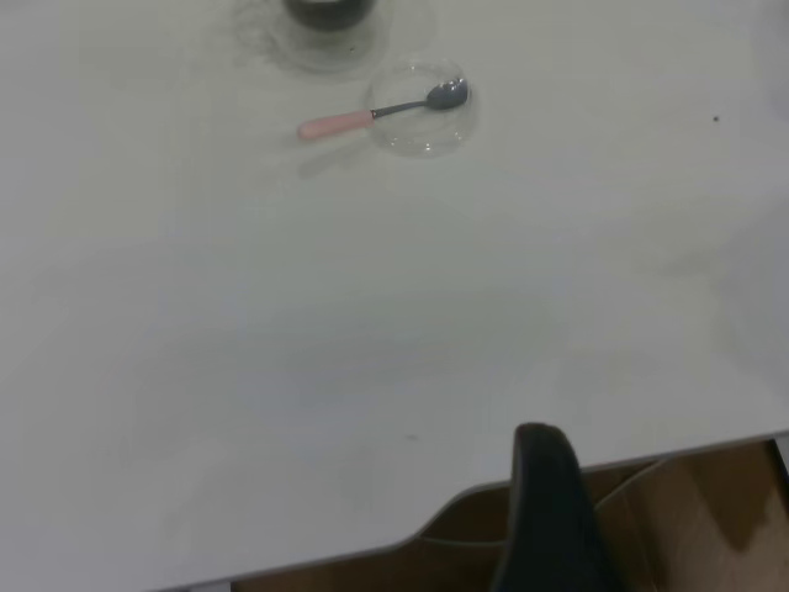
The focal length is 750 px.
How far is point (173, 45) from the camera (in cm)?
60.1
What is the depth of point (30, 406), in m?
0.477
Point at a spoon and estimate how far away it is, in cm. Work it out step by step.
Location: (448, 95)
Edge pixels: (301, 137), (467, 90)
Span in pixels = √((467 - 301)² + (137 - 90)²) = 173 px
True span ≈ 13.1 cm
Depth = focal length · true span / span in pixels = 750 · 13.1 / 173 = 56.8 cm
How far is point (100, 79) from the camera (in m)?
0.587
